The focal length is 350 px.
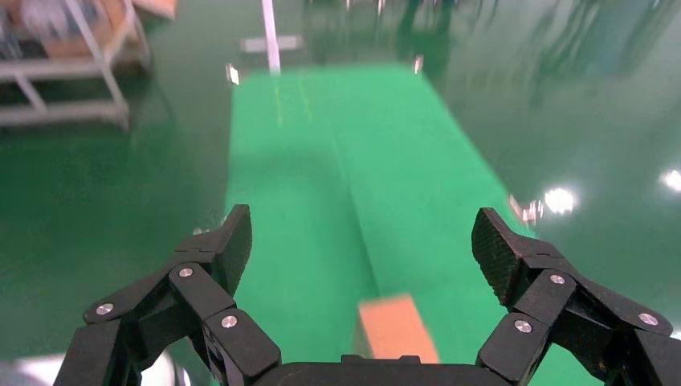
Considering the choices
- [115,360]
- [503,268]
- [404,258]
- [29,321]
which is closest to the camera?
[115,360]

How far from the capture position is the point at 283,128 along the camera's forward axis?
34.91 inches

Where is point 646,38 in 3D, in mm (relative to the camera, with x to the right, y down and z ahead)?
(1576, -824, 1805)

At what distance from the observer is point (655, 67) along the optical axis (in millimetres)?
1633

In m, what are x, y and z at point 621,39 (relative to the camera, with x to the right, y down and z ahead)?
(1.458, -0.820, 1.812)

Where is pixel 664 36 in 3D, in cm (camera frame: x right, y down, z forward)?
(167.5, -83.4, 181.2)

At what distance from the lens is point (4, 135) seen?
5.010 feet

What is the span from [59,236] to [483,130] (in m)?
1.578

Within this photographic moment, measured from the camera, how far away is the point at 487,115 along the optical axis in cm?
147.7

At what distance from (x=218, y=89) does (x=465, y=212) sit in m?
1.438

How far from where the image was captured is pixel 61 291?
1009 mm

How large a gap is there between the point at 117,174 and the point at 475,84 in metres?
1.592

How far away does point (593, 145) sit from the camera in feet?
4.226

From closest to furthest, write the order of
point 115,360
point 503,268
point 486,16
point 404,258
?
point 115,360 < point 503,268 < point 404,258 < point 486,16

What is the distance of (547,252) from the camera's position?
4.56 inches

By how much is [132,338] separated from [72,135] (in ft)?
6.042

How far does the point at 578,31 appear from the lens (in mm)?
1899

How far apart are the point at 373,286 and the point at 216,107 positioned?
4.354 ft

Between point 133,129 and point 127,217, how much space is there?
53.0 cm

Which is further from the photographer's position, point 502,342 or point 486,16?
point 486,16

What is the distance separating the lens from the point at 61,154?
1431mm

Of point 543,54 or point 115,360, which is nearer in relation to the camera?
point 115,360
